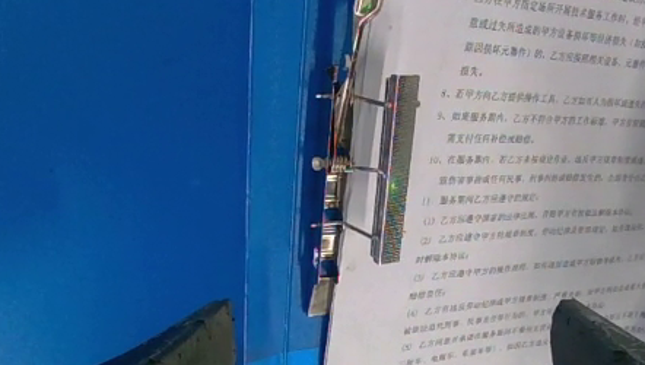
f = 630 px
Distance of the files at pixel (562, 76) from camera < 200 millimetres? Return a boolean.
false
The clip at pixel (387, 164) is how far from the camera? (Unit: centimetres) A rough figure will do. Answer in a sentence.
Measured from the camera, the clip at pixel (387, 164) is 22 centimetres away.
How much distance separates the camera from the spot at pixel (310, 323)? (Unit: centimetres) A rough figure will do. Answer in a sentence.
The distance between the lens and the spot at pixel (310, 323) is 25 centimetres.
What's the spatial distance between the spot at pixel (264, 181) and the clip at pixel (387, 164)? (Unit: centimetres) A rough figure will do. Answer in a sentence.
From the spot at pixel (264, 181) to the clip at pixel (387, 164) it is 4 centimetres.
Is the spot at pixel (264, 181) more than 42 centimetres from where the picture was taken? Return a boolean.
false
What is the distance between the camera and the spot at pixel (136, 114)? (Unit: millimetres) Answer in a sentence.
The camera sees the spot at pixel (136, 114) at a depth of 203 millimetres.
